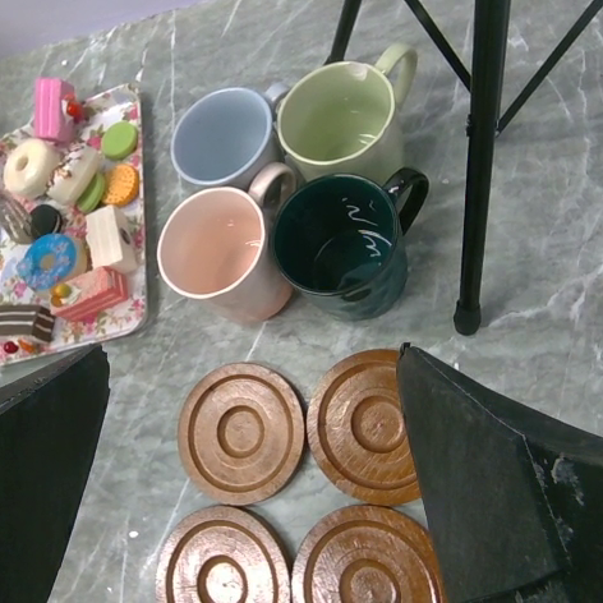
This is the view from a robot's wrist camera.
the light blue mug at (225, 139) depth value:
0.41 metres
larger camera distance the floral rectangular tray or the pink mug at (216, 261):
the floral rectangular tray
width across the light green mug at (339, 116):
0.09 metres
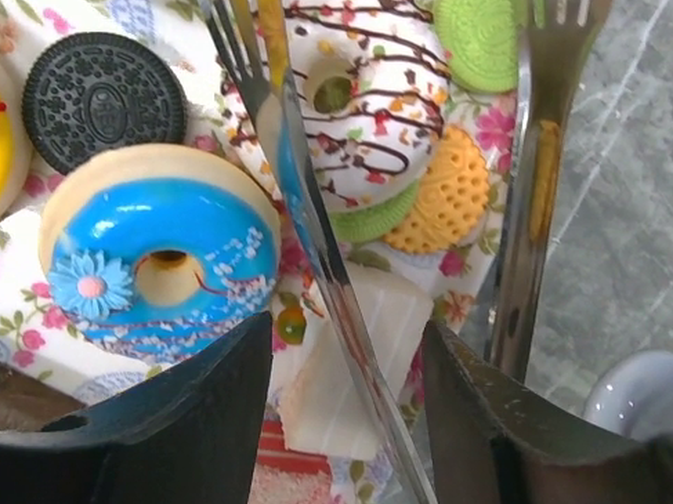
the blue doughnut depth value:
0.15 metres
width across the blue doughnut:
0.06 metres
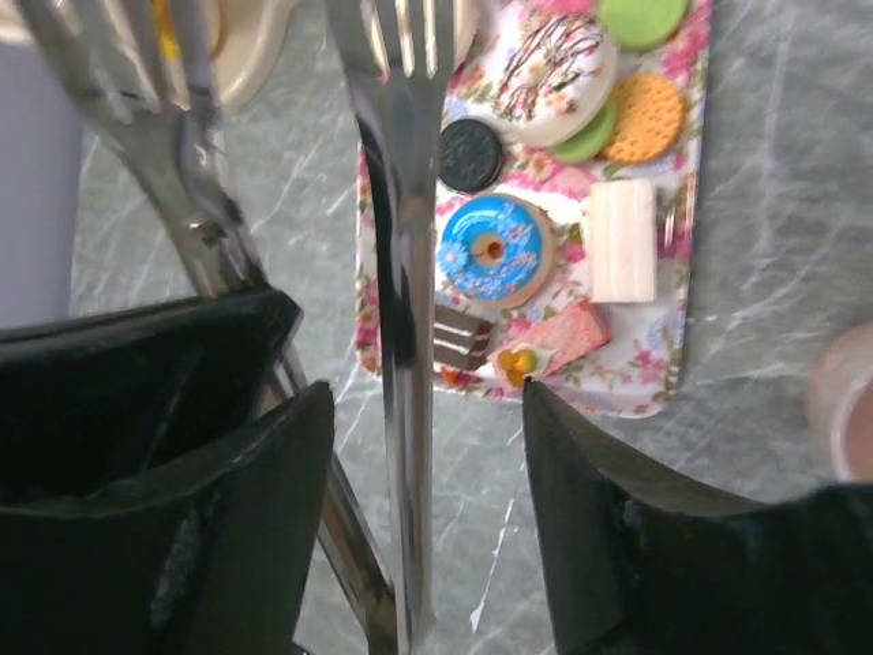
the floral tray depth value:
0.32 metres
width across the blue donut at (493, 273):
0.06 metres
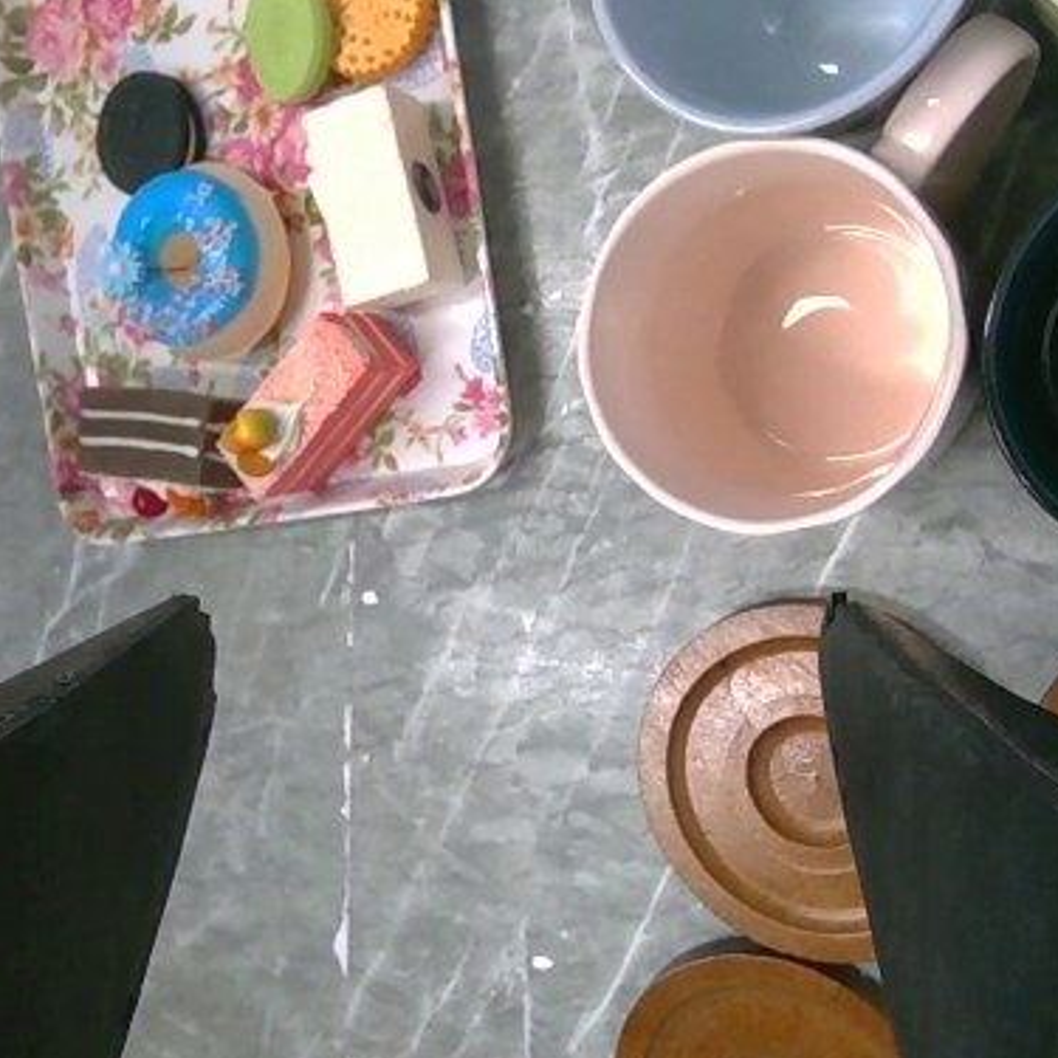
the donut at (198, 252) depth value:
0.38 metres
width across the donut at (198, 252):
0.07 metres
